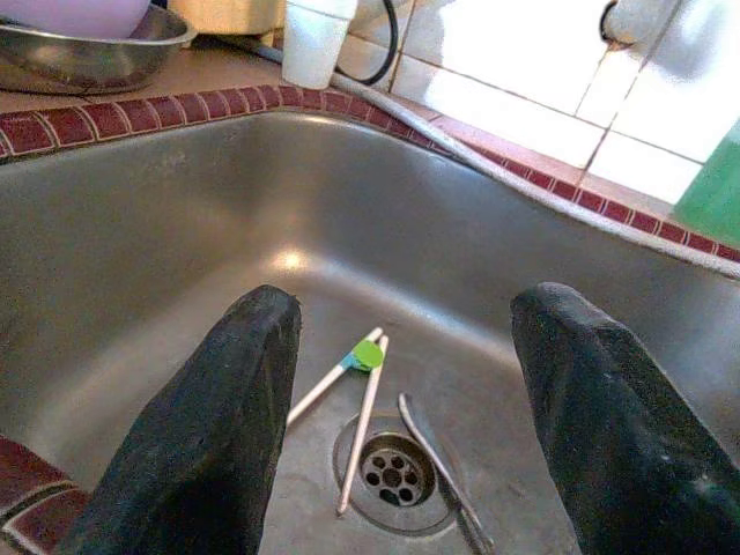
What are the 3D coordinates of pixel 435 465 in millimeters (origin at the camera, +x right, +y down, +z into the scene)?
(44, 129, 308)

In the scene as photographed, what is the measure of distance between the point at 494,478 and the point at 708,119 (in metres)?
0.318

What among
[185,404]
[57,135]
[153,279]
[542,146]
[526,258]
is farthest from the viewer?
[542,146]

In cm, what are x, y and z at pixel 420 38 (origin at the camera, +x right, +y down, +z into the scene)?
(4.6, -20.9, 41.5)

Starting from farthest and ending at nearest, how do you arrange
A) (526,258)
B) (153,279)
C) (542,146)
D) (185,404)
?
(542,146)
(526,258)
(153,279)
(185,404)

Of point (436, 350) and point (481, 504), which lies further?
point (436, 350)

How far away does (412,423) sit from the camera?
0.328m

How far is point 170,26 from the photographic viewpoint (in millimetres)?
276

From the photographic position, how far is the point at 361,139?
0.367 m

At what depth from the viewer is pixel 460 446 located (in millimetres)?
323

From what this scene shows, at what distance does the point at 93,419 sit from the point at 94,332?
5.0 centimetres

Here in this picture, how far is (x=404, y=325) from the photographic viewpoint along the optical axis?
0.401 metres

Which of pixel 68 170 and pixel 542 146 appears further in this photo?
pixel 542 146

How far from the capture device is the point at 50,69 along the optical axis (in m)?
0.206

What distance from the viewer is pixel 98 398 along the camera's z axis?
0.883 ft

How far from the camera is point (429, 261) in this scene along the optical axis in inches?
15.37

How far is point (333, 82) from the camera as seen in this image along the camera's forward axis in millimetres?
387

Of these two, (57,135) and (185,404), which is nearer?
(185,404)

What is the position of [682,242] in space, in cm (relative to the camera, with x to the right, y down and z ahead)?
(22.4, -2.1, 32.8)

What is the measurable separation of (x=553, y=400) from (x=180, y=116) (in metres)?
0.256

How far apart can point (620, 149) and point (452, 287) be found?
18.3 centimetres

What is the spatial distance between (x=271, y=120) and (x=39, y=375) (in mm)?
214

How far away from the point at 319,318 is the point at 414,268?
0.091 meters
